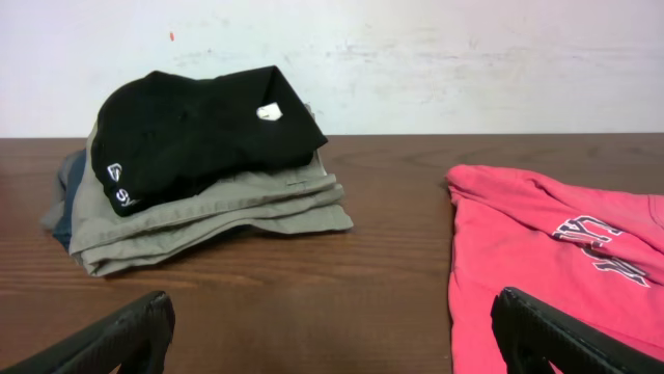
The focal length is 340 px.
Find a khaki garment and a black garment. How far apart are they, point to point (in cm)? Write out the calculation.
Khaki garment: at (282, 202), depth: about 35.7 cm
Black garment: at (183, 133), depth: about 33.6 cm
Offset in the image plane: about 11.9 cm
Depth offset = 35.7 - 33.6 = 2.1 cm
Distance = sqrt(offset in the image plane^2 + depth offset^2) = sqrt(11.9^2 + 2.1^2) = 12.1 cm
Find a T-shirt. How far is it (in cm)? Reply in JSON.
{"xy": [561, 240], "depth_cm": 37.9}
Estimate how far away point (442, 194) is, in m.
0.453
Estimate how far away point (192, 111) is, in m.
0.354
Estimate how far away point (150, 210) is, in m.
0.305
